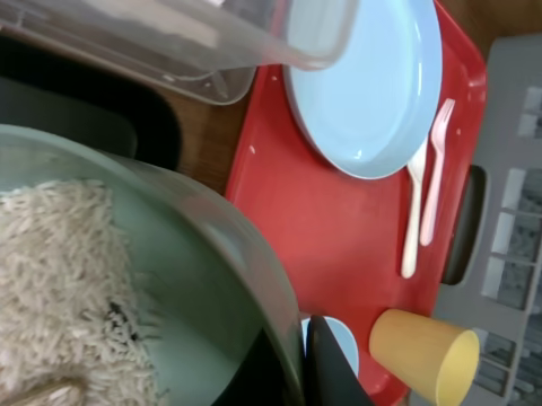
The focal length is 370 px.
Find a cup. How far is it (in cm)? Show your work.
Location: (427, 350)
Endpoints: (370, 342), (475, 374)
Size in pixels = sqrt((475 - 370)**2 + (374 - 342)**2) = 110 px
Real size ~ 10.1 cm
Distance = focal length * real size / size in pixels = 370 * 10.1 / 110 = 34.0 cm
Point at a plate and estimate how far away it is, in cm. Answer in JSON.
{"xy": [364, 102], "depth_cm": 31.0}
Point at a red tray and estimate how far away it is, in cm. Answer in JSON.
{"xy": [326, 215], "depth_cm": 30.6}
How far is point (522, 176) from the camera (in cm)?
40.7
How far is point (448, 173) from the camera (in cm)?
42.0
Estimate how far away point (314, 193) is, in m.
0.293
